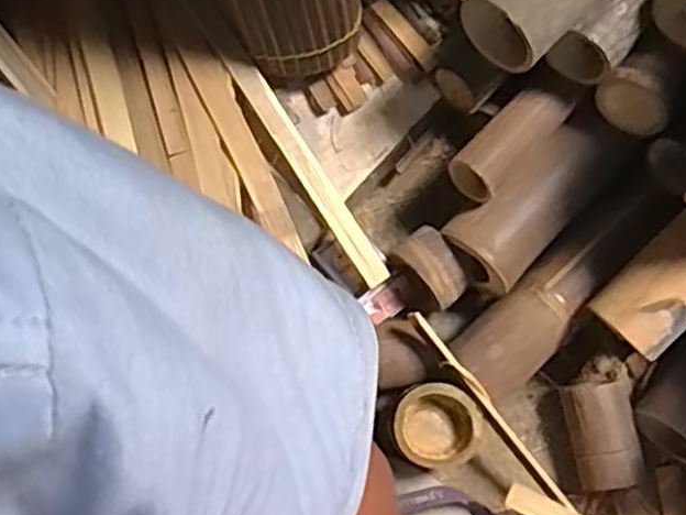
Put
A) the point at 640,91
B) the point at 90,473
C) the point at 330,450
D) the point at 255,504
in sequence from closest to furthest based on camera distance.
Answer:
the point at 90,473 < the point at 255,504 < the point at 330,450 < the point at 640,91

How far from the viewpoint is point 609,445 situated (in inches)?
25.60

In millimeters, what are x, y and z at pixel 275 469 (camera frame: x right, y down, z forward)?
(-18, 56, 195)

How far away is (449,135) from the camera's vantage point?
76.3cm

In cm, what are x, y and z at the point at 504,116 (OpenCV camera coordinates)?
(14.1, -12.4, 65.7)

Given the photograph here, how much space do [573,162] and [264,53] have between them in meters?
0.29

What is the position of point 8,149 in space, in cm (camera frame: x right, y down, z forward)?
(-5.8, -1.9, 12.9)

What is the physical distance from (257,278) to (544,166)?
50.7cm

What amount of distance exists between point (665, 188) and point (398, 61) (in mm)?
270

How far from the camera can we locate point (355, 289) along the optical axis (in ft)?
2.28

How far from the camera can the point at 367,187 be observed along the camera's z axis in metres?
0.71

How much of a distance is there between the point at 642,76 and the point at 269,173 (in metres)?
0.33

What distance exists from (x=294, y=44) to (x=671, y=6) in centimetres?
30.9

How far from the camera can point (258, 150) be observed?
67.3 cm

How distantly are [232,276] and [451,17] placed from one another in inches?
22.85

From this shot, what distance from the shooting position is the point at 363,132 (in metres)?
0.69

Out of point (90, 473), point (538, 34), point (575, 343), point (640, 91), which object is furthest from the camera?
point (575, 343)

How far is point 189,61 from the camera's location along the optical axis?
2.142ft

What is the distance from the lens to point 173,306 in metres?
0.17

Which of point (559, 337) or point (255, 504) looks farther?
point (559, 337)

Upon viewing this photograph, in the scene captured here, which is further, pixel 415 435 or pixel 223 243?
pixel 415 435

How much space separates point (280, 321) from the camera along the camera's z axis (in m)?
0.22
